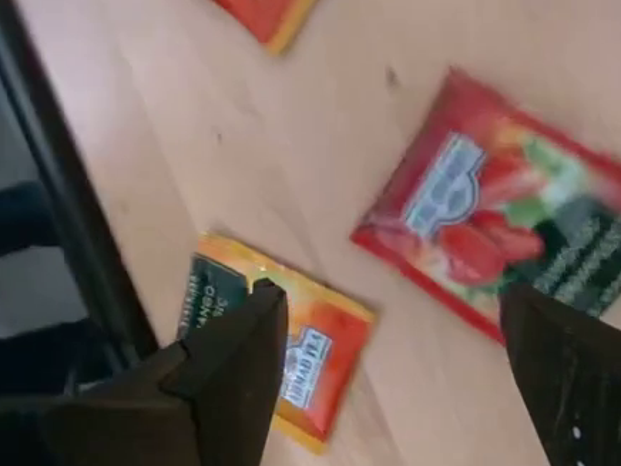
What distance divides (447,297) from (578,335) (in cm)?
7.5

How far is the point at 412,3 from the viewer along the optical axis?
13.8cm

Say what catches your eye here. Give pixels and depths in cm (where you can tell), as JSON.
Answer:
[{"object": "red sachet", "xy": [519, 224], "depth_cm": 13.3}, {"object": "orange sachet", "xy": [285, 352]}]

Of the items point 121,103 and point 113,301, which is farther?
point 113,301

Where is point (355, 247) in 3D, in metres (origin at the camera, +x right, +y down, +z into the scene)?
(0.016, 0.005, 0.161)

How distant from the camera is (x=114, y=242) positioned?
0.715ft

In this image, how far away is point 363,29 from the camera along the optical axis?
0.478 ft

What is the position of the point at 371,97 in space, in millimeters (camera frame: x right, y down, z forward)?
(20, -44, 149)

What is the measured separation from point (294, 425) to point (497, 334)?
0.089m

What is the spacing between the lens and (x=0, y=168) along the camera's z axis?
23.6 centimetres

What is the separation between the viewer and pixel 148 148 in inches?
7.74

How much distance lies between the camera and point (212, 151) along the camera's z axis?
18.2cm

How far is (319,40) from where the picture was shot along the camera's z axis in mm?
153

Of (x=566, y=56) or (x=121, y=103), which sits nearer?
(x=566, y=56)

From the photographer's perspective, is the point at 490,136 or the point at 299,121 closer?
the point at 490,136

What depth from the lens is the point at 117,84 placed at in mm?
198

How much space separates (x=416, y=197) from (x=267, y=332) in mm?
80
